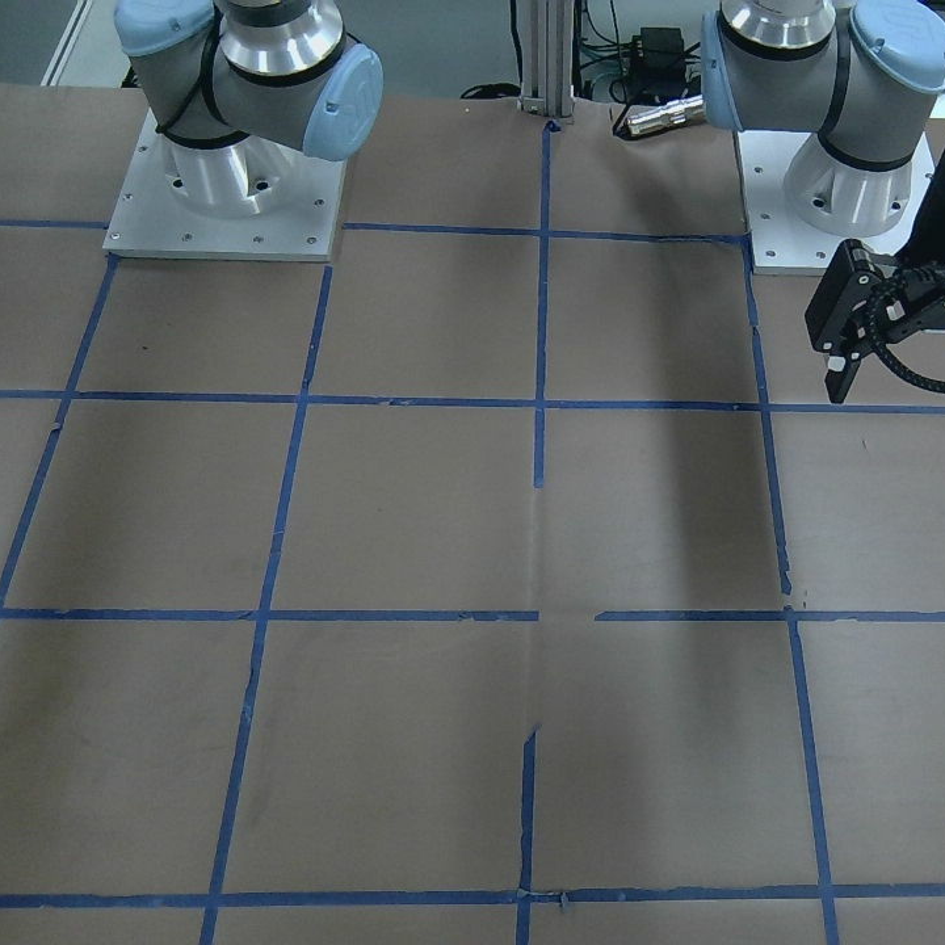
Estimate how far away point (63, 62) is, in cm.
224.1
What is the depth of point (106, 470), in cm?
90.4
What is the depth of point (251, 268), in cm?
103.9
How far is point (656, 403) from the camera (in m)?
0.982
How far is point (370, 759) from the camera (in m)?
0.780
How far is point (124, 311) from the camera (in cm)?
100.2
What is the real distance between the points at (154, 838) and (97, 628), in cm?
20.2
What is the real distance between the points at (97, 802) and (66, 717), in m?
0.084
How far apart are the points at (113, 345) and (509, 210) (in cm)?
46.6
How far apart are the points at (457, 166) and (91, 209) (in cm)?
43.4
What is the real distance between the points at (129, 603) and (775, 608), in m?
0.597
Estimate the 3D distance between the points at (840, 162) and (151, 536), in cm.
82.7
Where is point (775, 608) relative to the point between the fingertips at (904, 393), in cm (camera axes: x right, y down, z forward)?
-2.6, 17.5, 30.2
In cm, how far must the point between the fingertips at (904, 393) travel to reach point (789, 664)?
35.4
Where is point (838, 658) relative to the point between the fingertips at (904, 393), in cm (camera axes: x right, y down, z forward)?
2.8, 21.8, 27.9
